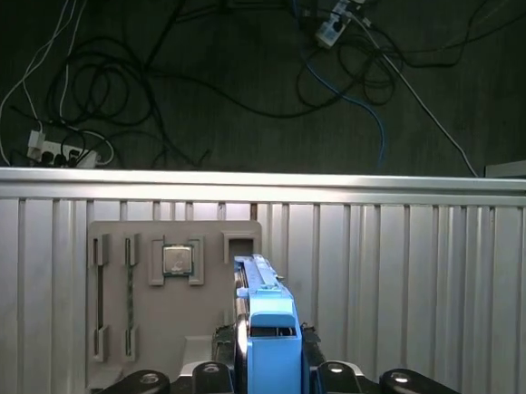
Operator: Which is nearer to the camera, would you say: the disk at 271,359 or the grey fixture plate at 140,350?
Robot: the disk
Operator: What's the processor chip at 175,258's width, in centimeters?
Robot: roughly 3.4 centimeters
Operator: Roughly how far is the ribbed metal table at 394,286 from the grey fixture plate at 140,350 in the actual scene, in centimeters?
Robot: roughly 32.6 centimeters
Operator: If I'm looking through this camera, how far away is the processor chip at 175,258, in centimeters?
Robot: roughly 41.9 centimeters
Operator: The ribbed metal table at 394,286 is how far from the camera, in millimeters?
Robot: roughly 460 millimeters
